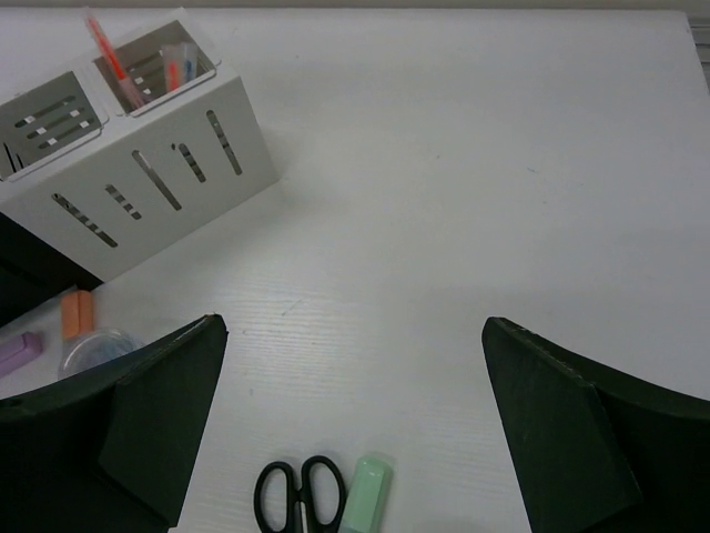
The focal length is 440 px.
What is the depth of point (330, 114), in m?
0.465
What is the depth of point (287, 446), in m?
0.321
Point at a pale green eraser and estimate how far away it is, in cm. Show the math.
Pixel: (368, 489)
Edges: (350, 492), (385, 502)
Size in the image = √((385 − 350)² + (502 − 492)²) = 36 px
Actual size ≈ 2.5 cm
Depth = focal length × actual size / size in the image = 440 × 2.5 / 36 = 30.6 cm
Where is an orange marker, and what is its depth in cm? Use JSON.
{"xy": [78, 304], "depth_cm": 37.2}
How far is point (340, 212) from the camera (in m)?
0.409
